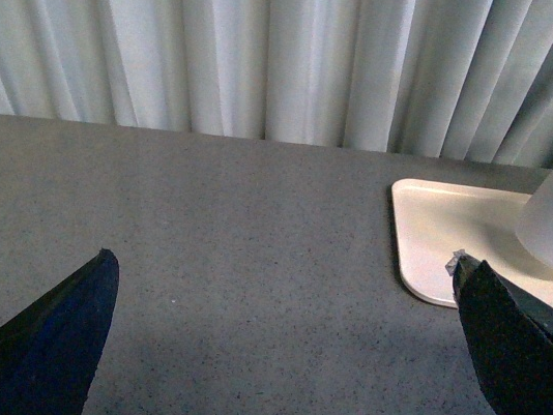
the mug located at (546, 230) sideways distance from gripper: 11.1 in to the right.
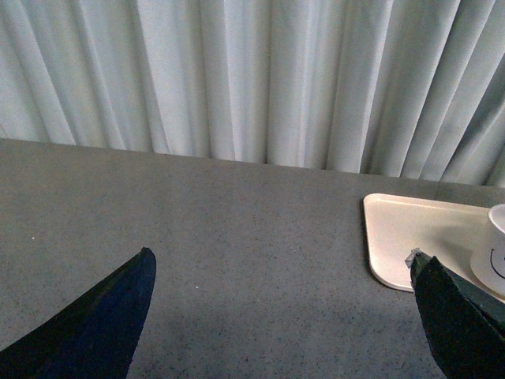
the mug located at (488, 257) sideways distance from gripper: 11.0 in to the right.
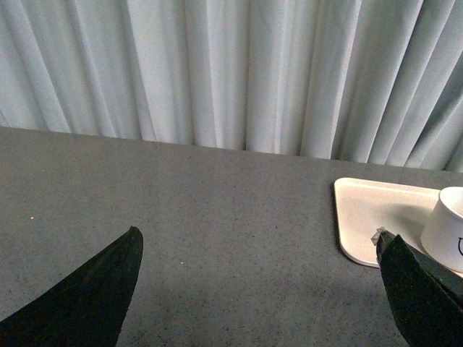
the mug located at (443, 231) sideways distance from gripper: 11.0 in to the right.
